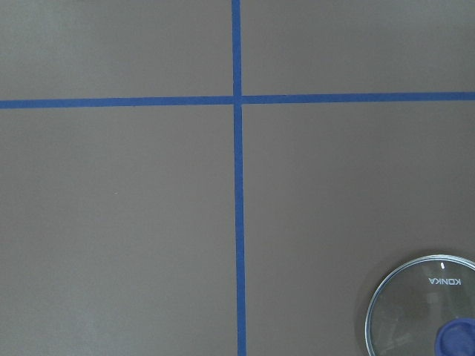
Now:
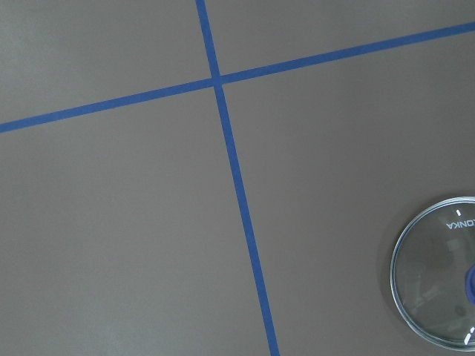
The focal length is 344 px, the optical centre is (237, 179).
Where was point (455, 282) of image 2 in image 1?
[427, 335]
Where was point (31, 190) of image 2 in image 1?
[40, 169]
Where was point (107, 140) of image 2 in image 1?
[123, 135]
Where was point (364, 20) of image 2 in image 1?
[387, 69]
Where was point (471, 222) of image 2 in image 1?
[453, 281]
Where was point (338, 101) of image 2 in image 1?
[348, 140]
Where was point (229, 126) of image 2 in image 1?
[241, 144]
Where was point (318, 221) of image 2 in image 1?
[307, 251]
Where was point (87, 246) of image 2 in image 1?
[83, 232]
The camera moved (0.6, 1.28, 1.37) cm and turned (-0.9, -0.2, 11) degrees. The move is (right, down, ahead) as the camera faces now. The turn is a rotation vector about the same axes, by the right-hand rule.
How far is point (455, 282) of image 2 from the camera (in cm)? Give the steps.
In image 1: (427, 335)
Lens distortion: small
With the camera's turn undone = (427, 335) rotated by (0.9, 0.2, -11) degrees = (453, 290)
Parallax in y = 290 - 282 = 8 px, too small to triangulate
Depth ≈ 38.1 cm
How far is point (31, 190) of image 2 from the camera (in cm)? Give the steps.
In image 1: (40, 169)
Lens distortion: small
With the camera's turn undone = (40, 169) rotated by (0.9, 0.2, -11) degrees = (43, 201)
Parallax in x = 43 - 31 = 12 px
Pixels from centre = 43 - 237 = -194 px
Depth = (focal length · move right - pixels from centre · move ahead) / parallax = (344 · 0.6 - (-194) · 1.37) / 12 = (206.4 - (-265.78)) / 12 = 472.18 / 12 = 39.3 cm
